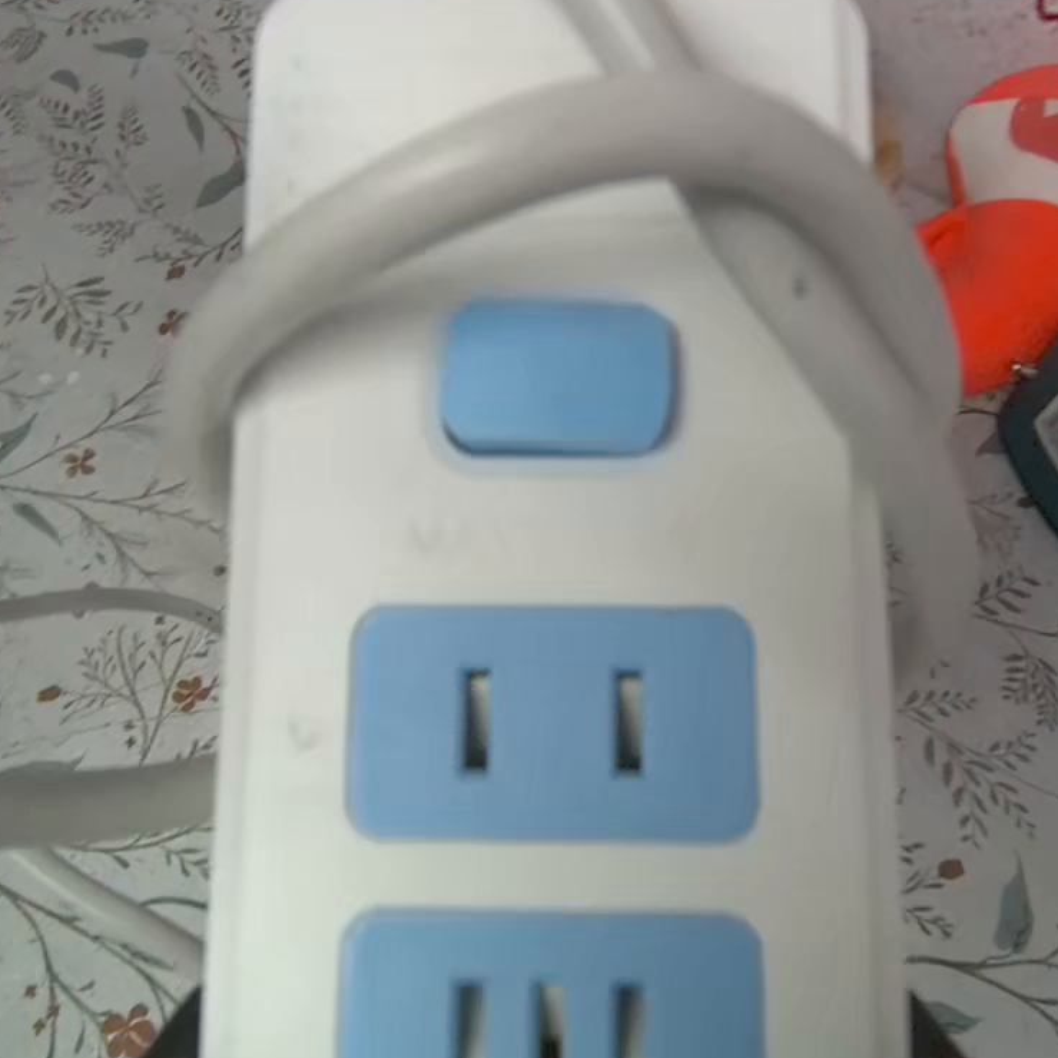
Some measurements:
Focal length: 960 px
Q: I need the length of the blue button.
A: 2.0 cm.
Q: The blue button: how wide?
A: 1.2 cm.
